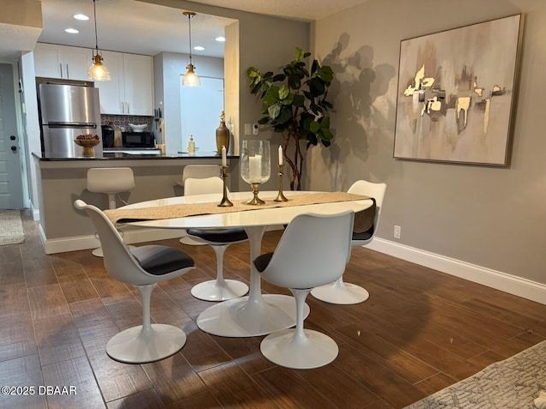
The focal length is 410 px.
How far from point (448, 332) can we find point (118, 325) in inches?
78.1

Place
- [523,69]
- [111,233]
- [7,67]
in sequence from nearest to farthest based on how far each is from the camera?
[111,233]
[523,69]
[7,67]

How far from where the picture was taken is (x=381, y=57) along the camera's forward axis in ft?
12.7

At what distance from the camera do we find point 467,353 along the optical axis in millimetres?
2166

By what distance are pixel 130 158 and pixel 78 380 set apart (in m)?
2.55

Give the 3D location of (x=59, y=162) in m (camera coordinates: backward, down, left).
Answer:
(-3.72, -0.38, 1.95)

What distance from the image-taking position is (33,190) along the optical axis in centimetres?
537

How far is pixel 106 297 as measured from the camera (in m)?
2.88

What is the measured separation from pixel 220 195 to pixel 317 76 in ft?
6.99

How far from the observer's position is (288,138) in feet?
14.7

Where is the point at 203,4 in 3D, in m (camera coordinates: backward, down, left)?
(-4.08, -2.01, 0.70)

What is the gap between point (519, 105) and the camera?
9.31 ft

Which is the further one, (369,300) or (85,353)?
(369,300)

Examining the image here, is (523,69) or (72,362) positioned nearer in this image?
(72,362)

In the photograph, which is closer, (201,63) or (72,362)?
(72,362)

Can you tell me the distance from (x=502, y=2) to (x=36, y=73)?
579cm

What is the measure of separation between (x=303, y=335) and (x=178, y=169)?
275 centimetres

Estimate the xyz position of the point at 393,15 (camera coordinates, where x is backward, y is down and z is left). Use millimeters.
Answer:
(-3724, -1743, -1108)

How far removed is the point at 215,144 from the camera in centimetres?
708

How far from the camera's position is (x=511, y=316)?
262 centimetres

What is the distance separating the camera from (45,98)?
5487 mm

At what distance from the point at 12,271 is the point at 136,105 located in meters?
3.90

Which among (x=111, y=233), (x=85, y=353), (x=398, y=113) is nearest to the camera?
(x=111, y=233)
